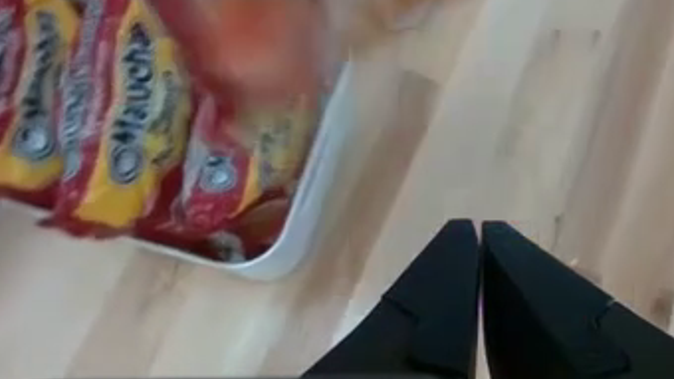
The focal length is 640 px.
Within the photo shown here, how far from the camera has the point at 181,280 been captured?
1.281 ft

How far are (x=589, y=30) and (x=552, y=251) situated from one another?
15.7cm

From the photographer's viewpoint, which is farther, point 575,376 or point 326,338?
point 326,338

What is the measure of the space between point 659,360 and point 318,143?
0.900ft

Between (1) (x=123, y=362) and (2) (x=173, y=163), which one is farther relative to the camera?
(1) (x=123, y=362)

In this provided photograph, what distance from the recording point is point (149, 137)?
0.32 m

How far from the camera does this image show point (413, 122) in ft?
1.33

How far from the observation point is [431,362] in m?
0.06

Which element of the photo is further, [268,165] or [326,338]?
[326,338]

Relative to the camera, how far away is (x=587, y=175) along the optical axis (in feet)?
1.25

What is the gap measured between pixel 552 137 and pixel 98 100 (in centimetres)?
25.9

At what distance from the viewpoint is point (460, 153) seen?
0.40 m

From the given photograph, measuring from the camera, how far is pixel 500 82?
408 millimetres

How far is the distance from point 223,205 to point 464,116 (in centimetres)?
18.3

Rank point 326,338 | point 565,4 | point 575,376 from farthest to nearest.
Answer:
point 565,4, point 326,338, point 575,376

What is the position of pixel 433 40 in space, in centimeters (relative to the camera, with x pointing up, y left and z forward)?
(10.1, -6.6, 42.5)

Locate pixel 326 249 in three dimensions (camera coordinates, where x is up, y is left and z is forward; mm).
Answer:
(-34, 5, 386)

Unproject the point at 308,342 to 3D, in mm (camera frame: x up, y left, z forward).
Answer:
(-84, 14, 370)

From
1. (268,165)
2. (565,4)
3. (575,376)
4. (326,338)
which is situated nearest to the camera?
(575,376)

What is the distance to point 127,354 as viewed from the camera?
0.38 m

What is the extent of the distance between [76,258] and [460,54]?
0.881ft

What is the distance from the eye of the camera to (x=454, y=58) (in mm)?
418

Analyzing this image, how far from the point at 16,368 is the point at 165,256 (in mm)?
96
